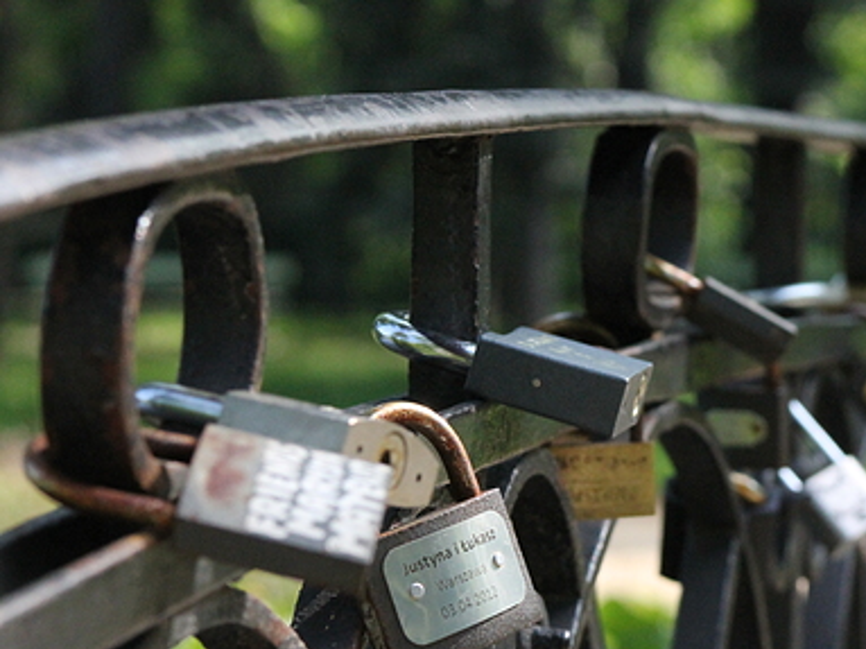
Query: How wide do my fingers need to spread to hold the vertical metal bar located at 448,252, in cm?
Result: 2.4 centimetres
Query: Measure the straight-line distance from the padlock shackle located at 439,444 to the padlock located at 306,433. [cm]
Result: 9.1 centimetres
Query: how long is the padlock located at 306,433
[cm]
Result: 7.9 centimetres
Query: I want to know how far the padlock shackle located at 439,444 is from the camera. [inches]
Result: 26.9 inches
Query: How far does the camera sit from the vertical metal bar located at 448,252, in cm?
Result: 73.2 centimetres
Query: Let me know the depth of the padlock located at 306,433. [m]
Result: 0.598 metres
